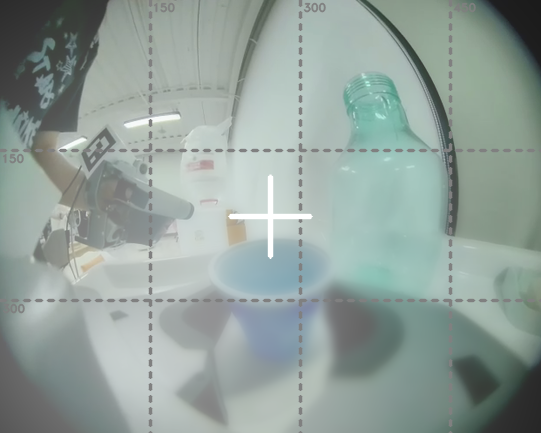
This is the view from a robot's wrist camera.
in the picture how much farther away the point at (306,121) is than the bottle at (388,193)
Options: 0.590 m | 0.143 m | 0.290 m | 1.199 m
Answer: 0.290 m
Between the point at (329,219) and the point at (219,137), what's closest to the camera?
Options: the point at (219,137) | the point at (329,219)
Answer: the point at (329,219)
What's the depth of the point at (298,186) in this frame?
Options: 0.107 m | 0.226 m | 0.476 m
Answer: 0.476 m
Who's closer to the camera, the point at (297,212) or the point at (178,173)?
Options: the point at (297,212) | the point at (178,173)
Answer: the point at (297,212)
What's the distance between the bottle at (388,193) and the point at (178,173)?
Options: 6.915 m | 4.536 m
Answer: 4.536 m
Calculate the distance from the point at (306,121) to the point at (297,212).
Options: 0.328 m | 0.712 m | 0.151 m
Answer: 0.328 m
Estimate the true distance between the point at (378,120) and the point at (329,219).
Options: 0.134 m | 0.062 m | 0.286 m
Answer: 0.286 m
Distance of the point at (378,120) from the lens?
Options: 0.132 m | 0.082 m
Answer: 0.082 m
